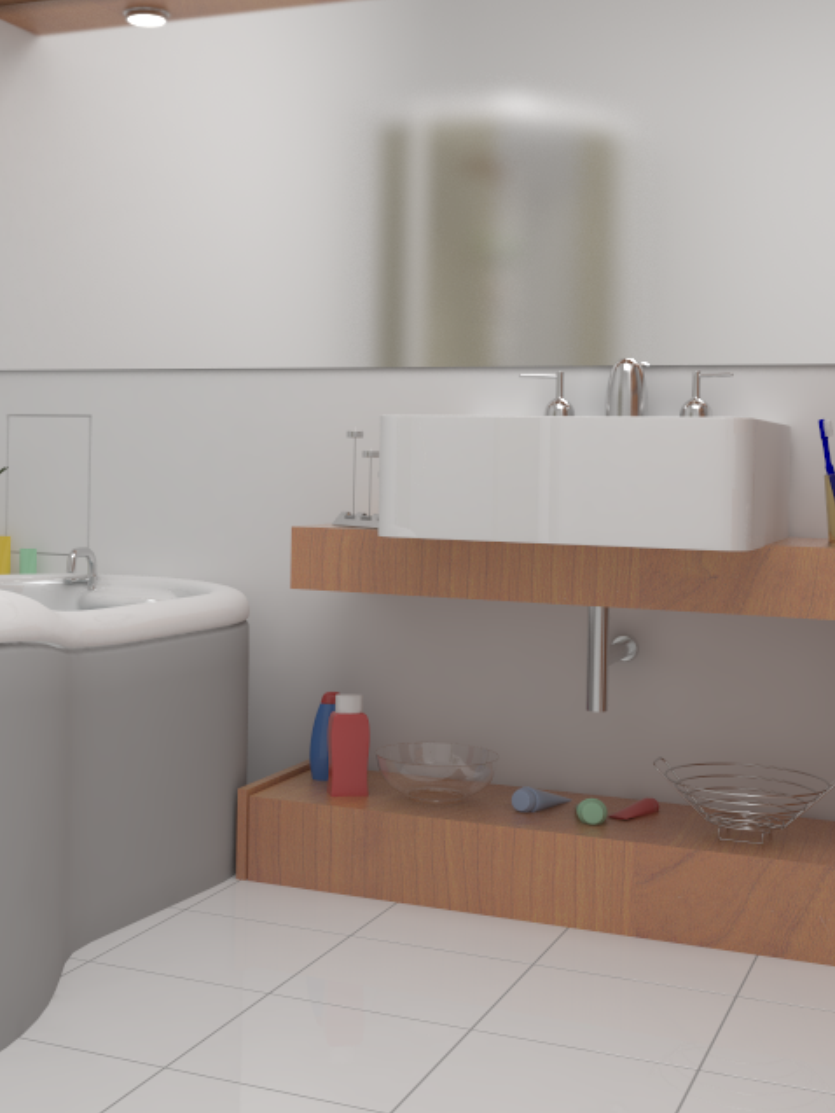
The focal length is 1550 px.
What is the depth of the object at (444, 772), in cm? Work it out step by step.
Edges: (377, 763), (493, 770)
Physical size ≈ 23.1 cm
Size in pixels = √((493 − 377)² + (770 − 763)²) = 116 px
Distance from the camera = focal length × physical size / size in pixels = 1550 × 23.1 / 116 = 308.7 cm
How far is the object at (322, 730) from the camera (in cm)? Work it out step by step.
Edges: (325, 692), (317, 780)
Physical size ≈ 18.6 cm
Size in pixels = √((325 − 317)² + (780 − 692)²) = 88 px
Distance from the camera = focal length × physical size / size in pixels = 1550 × 18.6 / 88 = 327.6 cm
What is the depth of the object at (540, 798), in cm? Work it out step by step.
Edges: (511, 799), (569, 799)
Physical size ≈ 11.4 cm
Size in pixels = 569 − 511 = 58 px
Distance from the camera = focal length × physical size / size in pixels = 1550 × 11.4 / 58 = 304.7 cm
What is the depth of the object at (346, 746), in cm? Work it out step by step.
Edges: (350, 694), (349, 797)
Physical size ≈ 20.9 cm
Size in pixels = √((350 − 349)² + (797 − 694)²) = 103 px
Distance from the camera = focal length × physical size / size in pixels = 1550 × 20.9 / 103 = 314.5 cm
